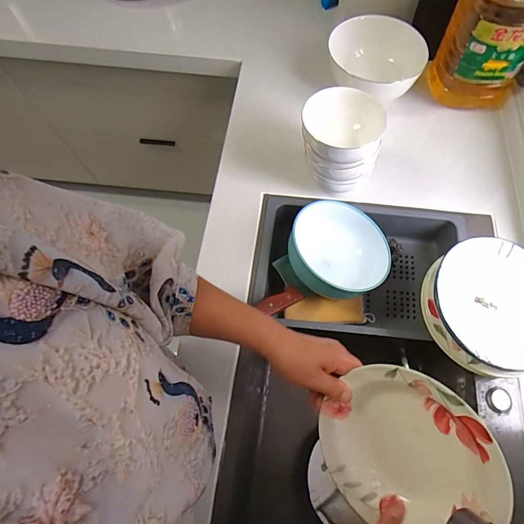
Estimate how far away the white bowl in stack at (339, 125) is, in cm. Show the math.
Edges: (301, 122), (387, 122)
Actual size ≈ 14.2 cm
Apparent size = 387 − 301 = 86 px
Focal length ≈ 360 px
Distance = focal length × actual size / apparent size = 360 × 14.2 / 86 = 59.4 cm
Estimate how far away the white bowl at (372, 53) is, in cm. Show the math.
Edges: (329, 54), (428, 54)
Actual size ≈ 21.3 cm
Apparent size = 428 − 329 = 99 px
Distance = focal length × actual size / apparent size = 360 × 21.3 / 99 = 77.5 cm
